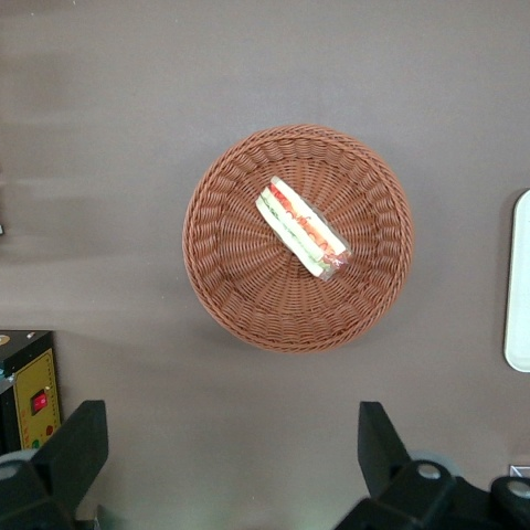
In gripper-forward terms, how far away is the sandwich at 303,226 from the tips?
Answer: About 34.8 cm
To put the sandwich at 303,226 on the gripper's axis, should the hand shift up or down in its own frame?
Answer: Up
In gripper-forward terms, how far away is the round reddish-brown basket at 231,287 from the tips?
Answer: About 43.6 cm
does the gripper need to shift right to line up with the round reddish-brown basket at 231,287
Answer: No
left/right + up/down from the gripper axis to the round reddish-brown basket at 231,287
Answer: 3.7 cm left and 4.4 cm down
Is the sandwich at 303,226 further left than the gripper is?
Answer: No
